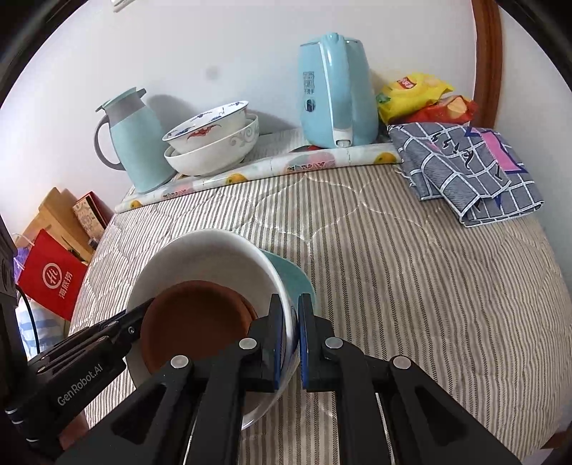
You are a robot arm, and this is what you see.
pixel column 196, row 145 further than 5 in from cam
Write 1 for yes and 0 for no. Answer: 1
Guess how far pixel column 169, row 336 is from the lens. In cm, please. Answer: Estimated at 11.1 cm.
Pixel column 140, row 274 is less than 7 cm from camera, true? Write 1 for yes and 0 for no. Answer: 0
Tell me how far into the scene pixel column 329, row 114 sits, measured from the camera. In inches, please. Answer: Estimated at 11.9 in.
